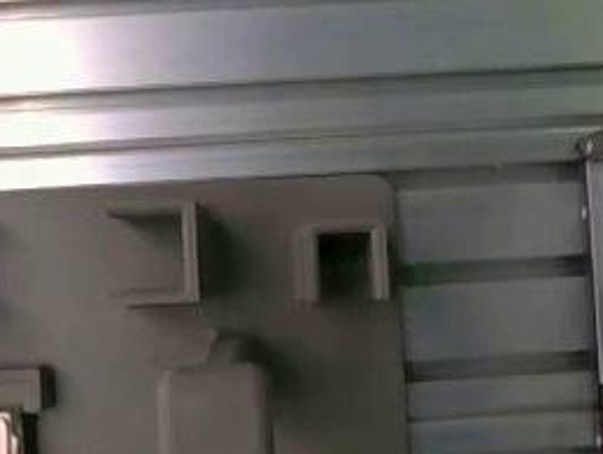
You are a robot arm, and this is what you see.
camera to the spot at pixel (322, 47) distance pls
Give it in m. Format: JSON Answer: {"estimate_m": 0.386}
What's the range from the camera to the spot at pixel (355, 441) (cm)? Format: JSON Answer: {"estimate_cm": 37.5}
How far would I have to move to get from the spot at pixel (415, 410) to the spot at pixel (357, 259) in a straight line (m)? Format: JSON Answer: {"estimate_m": 0.070}
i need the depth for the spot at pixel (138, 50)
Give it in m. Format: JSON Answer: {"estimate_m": 0.384}
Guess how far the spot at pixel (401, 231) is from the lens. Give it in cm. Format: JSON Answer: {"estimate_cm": 38.4}
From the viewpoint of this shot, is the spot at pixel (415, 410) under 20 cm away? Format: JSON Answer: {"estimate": false}
